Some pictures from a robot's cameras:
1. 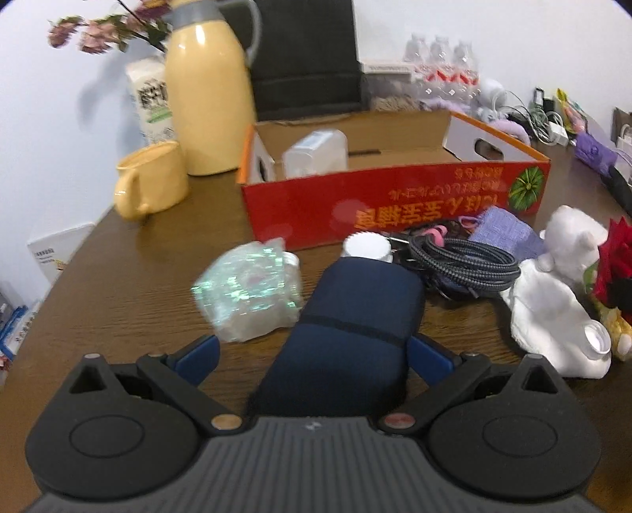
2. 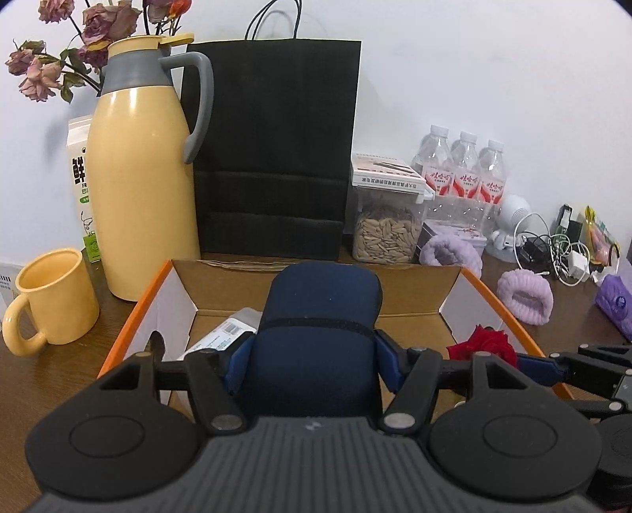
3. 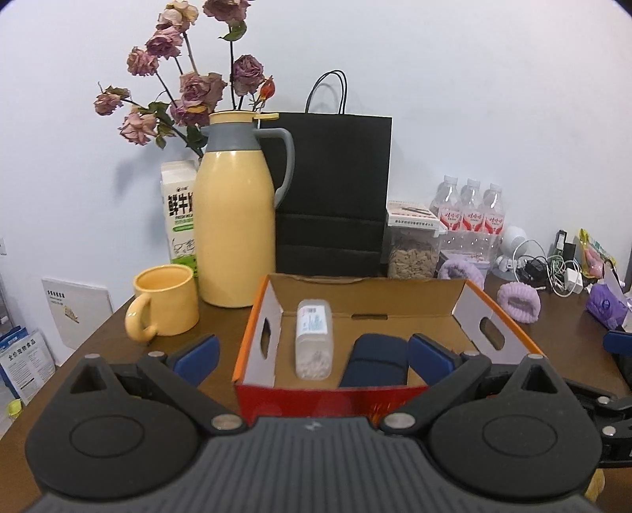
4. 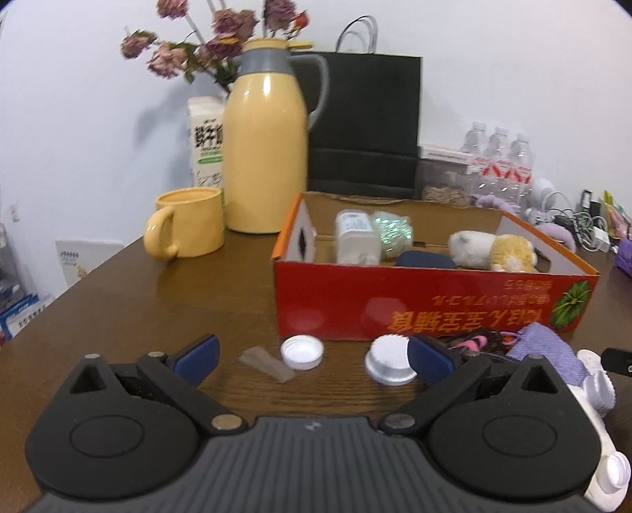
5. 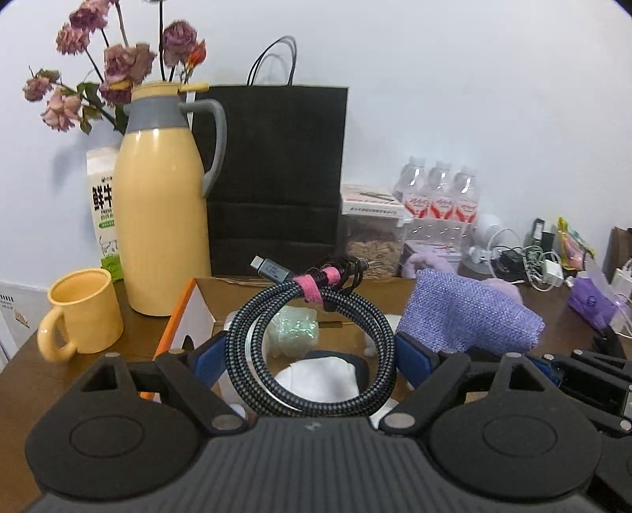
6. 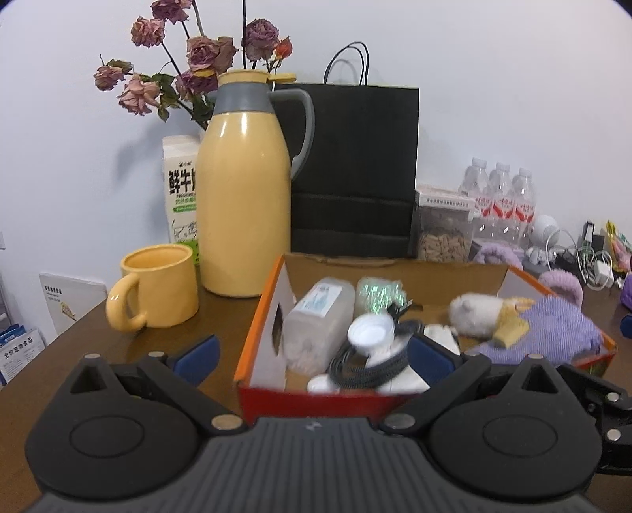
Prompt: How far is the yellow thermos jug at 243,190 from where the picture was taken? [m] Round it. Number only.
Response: 0.36

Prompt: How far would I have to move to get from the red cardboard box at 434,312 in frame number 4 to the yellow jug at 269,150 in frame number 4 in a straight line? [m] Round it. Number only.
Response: 0.32

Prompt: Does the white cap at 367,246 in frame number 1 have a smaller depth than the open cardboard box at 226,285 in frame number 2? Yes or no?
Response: Yes.

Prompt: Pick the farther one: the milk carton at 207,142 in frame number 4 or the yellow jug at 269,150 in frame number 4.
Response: milk carton

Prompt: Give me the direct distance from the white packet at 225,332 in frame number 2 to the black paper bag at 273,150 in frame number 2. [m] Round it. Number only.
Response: 0.28

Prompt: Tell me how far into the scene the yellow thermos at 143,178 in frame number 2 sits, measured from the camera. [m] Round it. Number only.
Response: 0.26

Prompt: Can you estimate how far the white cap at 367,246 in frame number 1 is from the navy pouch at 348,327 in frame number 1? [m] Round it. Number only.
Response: 0.09

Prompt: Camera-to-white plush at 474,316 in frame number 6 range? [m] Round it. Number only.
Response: 0.29

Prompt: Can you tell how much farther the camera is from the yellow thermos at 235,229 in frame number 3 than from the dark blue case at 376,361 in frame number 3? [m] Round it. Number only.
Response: 0.11

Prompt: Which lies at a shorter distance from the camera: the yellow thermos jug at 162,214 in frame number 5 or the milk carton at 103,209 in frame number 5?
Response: yellow thermos jug

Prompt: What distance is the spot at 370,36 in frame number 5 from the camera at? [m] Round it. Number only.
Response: 0.45

